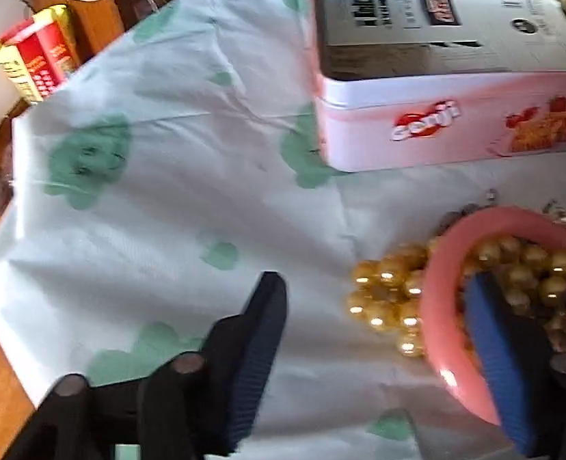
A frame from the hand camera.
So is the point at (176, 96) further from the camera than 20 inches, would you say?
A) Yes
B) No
B) No
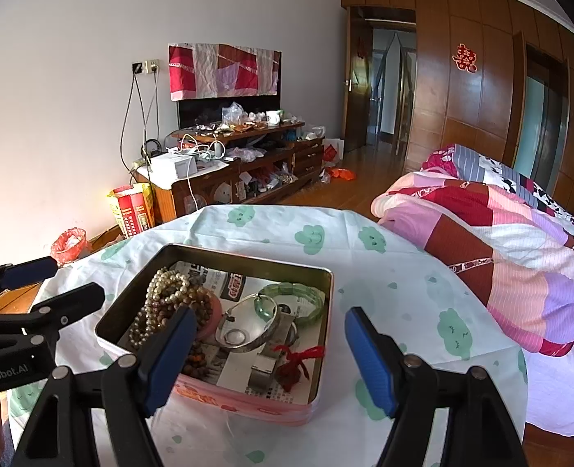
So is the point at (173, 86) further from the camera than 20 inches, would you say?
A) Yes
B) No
A) Yes
